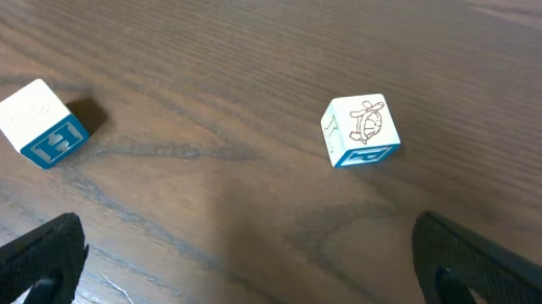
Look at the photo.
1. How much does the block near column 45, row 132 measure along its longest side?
Best guess, 4.1 cm.
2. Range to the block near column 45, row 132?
About 16.7 cm.
